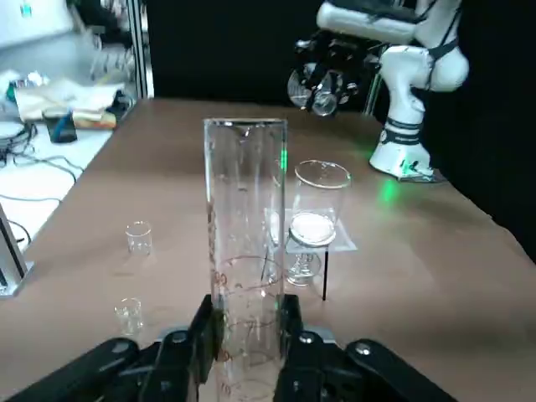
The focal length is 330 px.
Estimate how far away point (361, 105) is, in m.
1.718
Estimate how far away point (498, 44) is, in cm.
94.6
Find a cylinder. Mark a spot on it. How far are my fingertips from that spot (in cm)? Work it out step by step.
Where the fingertips would meet: pixel (252, 311), depth ~ 15.6 cm
Cylinder: pixel (244, 150), depth ~ 10.9 cm
Ahead = object depth - fingertip depth = 10.9 - 15.6 = -4.7 cm
Right of the fingertips ~ 0.0 cm
Down from the fingertips ~ -6.9 cm
Distance = sqrt(ahead**2 + right**2 + down**2) = sqrt((-4.7)**2 + 0.0**2 + (-6.9)**2) = 8.3 cm
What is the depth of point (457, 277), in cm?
72.4
